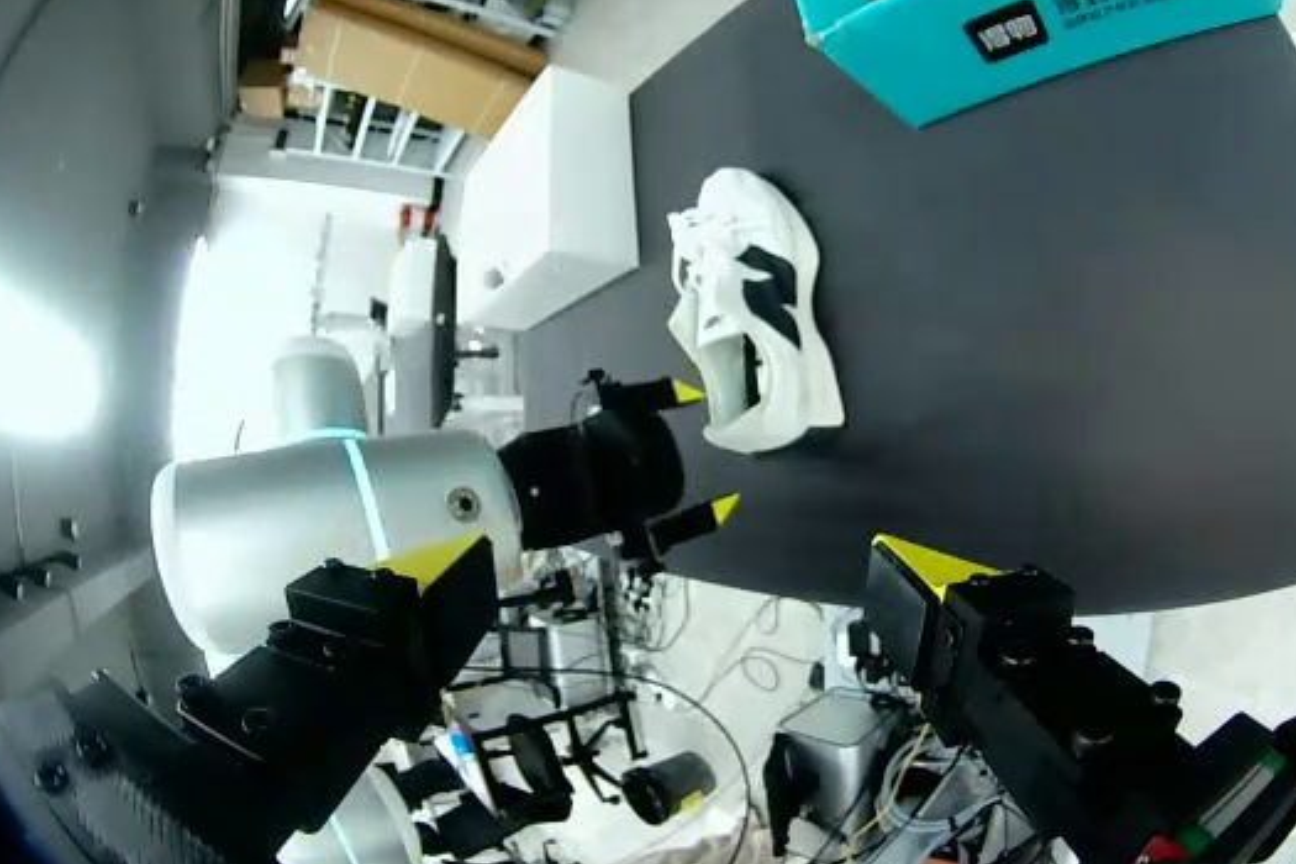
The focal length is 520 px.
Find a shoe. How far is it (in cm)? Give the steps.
Pixel: (744, 253)
Edges: (666, 322), (810, 299)
Apparent size = sqrt((810 - 666)**2 + (322 - 299)**2) = 146 px
True size ~ 13.3 cm
Distance from the camera = focal length * true size / apparent size = 520 * 13.3 / 146 = 47.4 cm
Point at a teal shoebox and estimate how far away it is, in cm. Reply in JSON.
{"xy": [914, 35], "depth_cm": 27.9}
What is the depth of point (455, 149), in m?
4.566
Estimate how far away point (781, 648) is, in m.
1.385
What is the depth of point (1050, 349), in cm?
31.2
